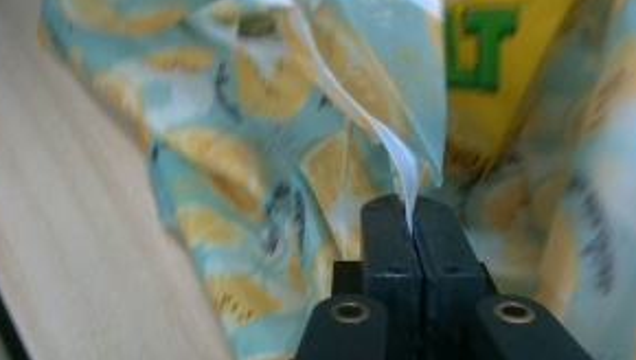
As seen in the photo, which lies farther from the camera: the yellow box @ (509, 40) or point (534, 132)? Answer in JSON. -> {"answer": "point (534, 132)"}
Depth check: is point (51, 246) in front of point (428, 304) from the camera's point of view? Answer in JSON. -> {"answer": false}
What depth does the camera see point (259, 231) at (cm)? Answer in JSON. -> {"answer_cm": 19.0}
